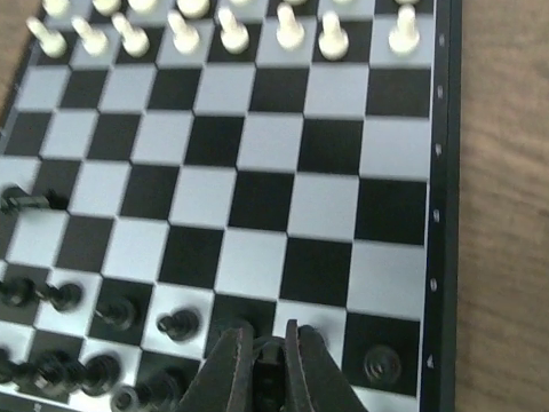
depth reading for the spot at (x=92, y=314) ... 225 millimetres.
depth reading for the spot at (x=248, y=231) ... 222 millimetres.
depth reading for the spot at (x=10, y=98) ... 285 millimetres.
